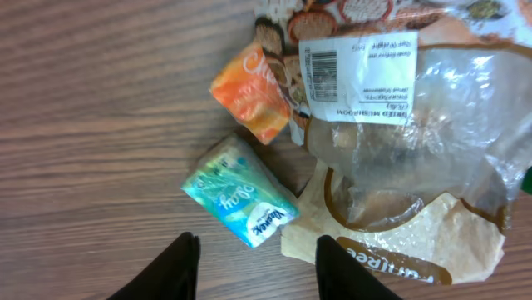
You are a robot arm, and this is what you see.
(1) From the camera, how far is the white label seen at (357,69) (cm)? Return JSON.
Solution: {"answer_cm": 12.0}
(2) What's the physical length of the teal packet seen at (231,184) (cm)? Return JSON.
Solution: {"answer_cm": 7.5}
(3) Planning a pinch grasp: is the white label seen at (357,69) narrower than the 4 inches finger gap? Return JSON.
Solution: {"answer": true}
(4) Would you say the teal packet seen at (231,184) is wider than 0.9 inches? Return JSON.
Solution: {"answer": true}
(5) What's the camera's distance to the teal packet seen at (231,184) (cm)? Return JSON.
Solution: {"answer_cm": 18.3}
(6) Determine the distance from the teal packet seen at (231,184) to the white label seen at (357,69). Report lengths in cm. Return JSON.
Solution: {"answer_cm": 10.7}
